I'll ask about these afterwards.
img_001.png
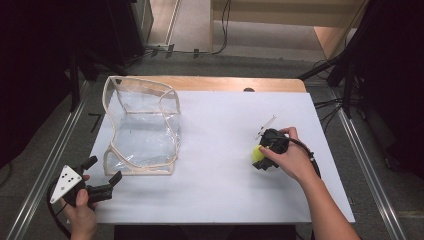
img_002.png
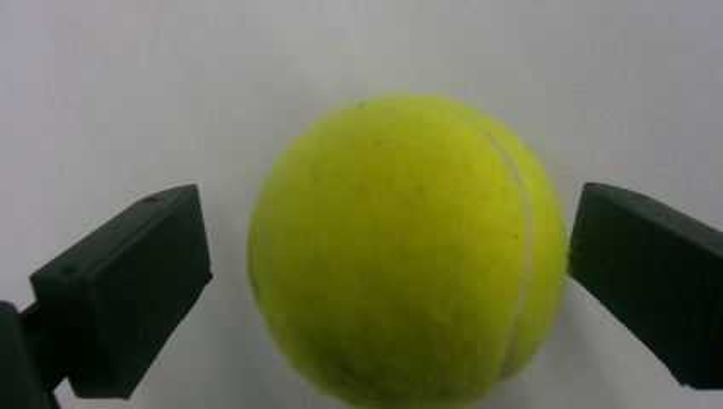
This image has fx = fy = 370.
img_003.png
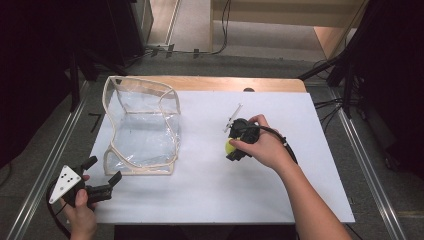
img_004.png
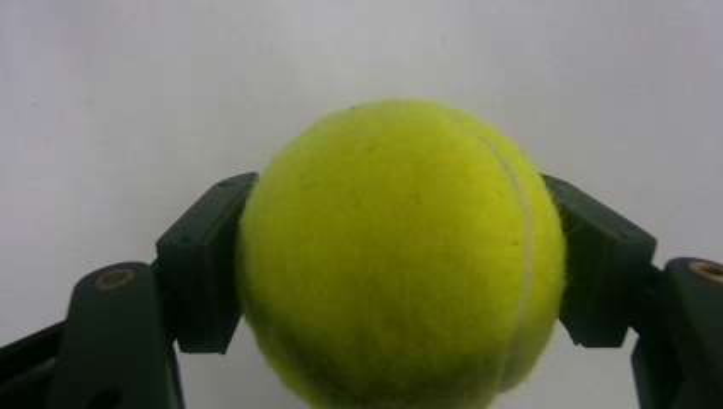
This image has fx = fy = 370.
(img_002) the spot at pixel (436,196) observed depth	7.4 centimetres
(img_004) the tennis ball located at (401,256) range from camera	6.1 centimetres
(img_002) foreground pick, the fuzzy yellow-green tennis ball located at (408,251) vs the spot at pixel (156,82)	the fuzzy yellow-green tennis ball located at (408,251)
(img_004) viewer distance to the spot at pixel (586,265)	7.9 centimetres
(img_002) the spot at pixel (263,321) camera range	12.2 centimetres
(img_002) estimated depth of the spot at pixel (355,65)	11.7 centimetres
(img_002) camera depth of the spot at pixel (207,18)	11.9 centimetres
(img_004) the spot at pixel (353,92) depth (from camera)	16.3 centimetres
